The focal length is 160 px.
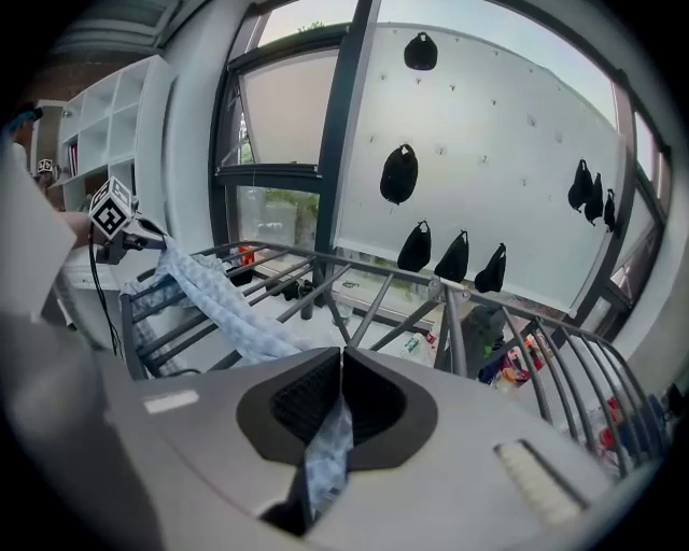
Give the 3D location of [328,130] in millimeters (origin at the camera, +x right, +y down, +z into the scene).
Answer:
(-63, -567, 551)

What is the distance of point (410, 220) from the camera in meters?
0.689

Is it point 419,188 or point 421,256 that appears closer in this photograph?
point 419,188

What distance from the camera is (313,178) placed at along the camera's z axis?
67.3cm

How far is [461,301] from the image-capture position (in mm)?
298

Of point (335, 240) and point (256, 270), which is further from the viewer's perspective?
point (256, 270)

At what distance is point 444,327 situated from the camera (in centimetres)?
35.7

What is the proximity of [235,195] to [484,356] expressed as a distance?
72.54 inches

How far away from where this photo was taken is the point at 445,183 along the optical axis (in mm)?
579

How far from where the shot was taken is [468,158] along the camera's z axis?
501 millimetres

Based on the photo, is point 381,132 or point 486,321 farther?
point 381,132

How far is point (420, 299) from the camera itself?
34.37 inches

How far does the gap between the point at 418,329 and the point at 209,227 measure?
156.5cm

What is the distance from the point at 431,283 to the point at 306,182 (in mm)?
673

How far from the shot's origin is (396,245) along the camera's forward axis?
756mm

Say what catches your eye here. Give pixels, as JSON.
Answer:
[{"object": "cloth", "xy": [221, 302]}]

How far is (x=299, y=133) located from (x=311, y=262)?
76.2 cm

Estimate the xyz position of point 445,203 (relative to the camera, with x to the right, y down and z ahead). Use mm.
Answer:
(436, -278, 612)
